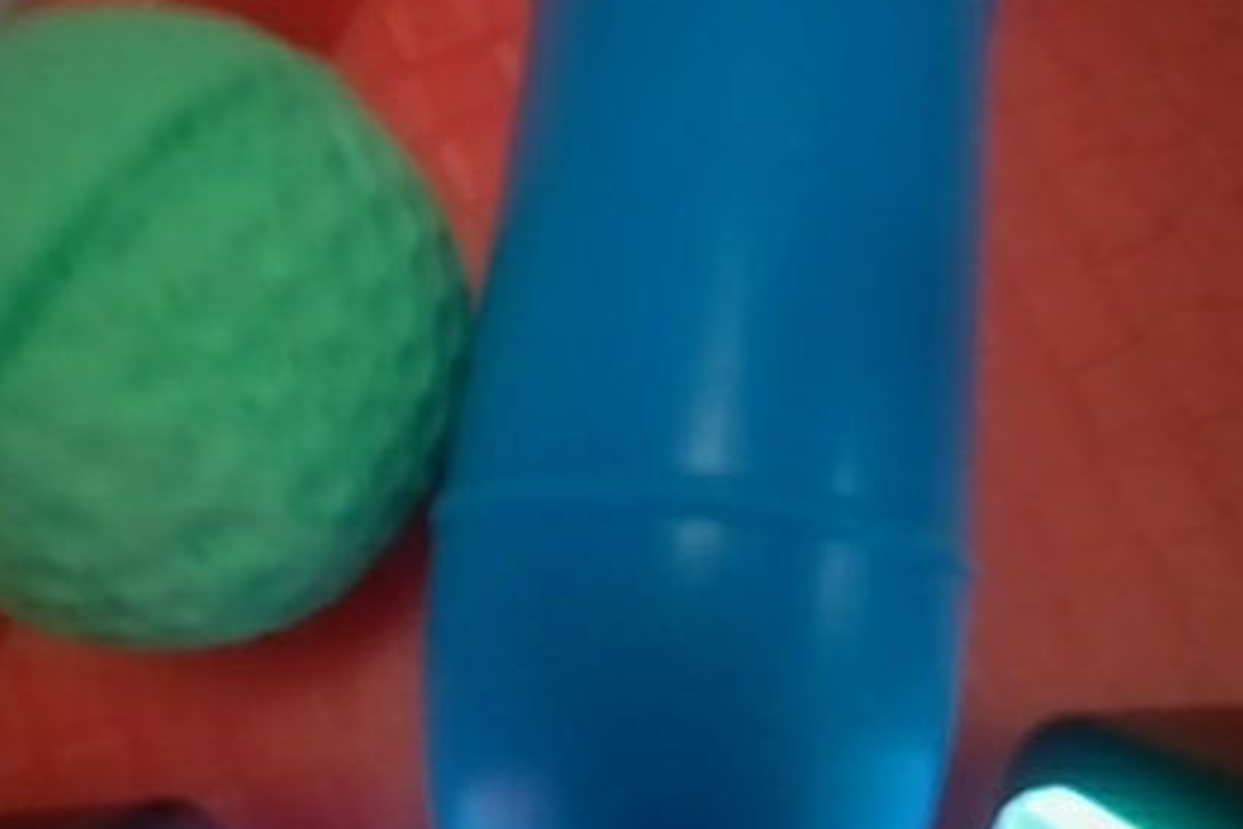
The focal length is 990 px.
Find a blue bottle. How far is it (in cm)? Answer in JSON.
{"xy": [694, 622], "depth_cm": 5.2}
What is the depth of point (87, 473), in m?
0.052
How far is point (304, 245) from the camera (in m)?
0.054
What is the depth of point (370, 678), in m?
0.083
